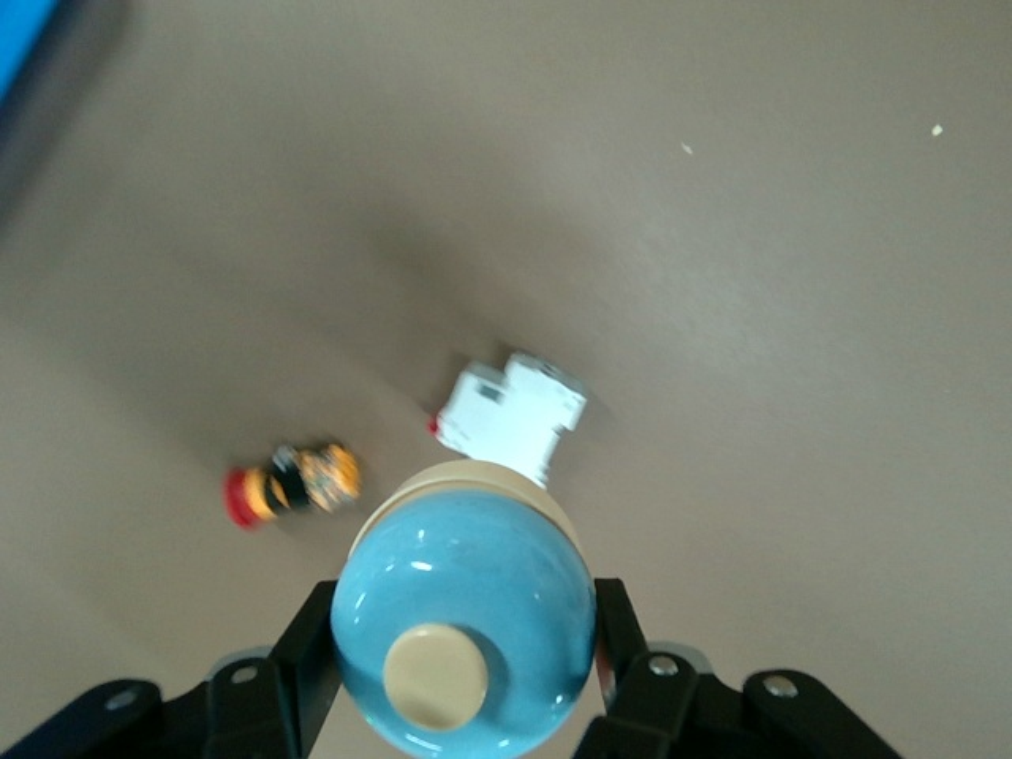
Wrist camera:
the cream button at [434, 668] width, estimated (centimeters): 2
